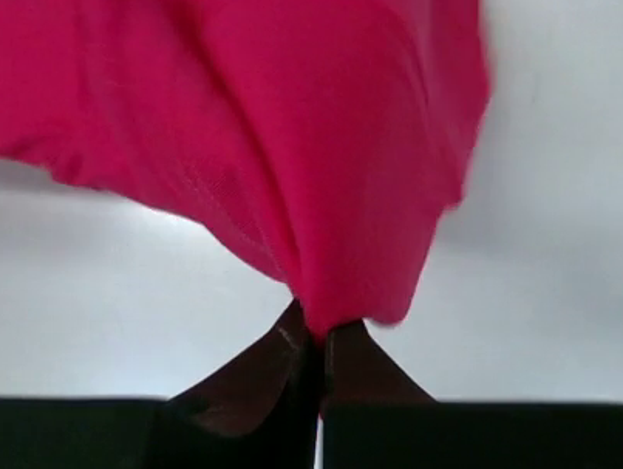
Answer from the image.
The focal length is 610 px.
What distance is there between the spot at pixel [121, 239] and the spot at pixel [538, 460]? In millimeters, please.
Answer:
395 mm.
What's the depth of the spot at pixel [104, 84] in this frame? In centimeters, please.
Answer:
35.2 cm.
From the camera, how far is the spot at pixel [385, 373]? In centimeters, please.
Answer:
9.0 cm.
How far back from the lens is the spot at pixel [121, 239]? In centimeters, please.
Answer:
40.3 cm.
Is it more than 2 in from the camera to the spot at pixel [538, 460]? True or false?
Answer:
False.
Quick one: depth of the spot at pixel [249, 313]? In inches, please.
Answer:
15.4 in.
